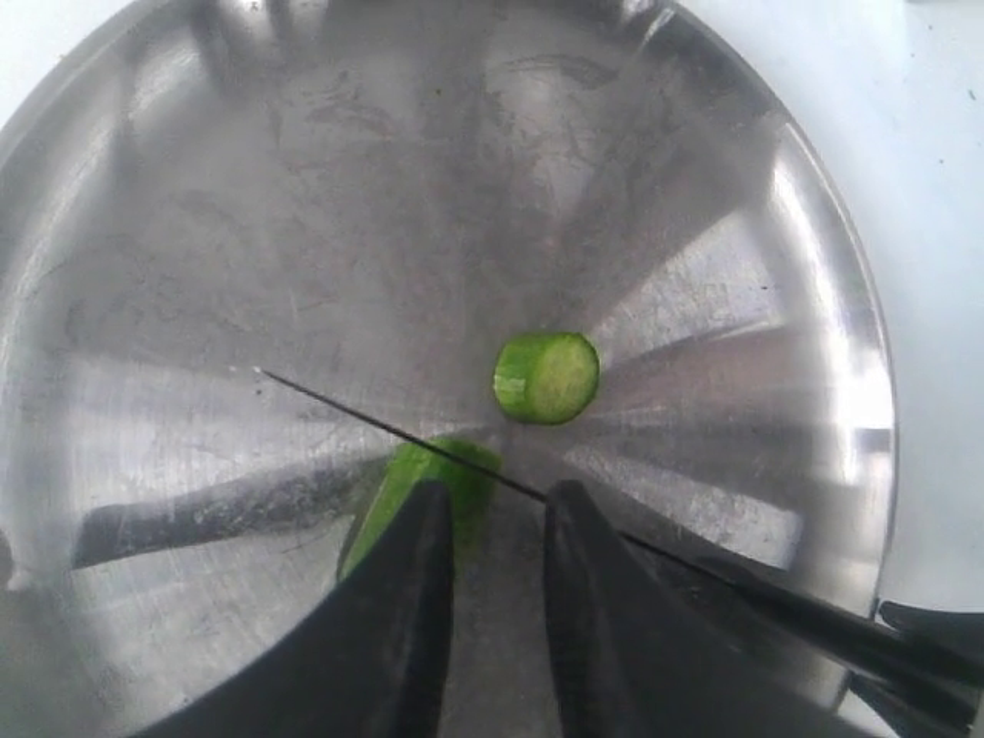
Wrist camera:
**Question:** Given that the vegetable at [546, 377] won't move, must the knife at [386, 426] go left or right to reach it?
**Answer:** right

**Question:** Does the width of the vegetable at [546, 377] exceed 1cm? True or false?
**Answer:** true

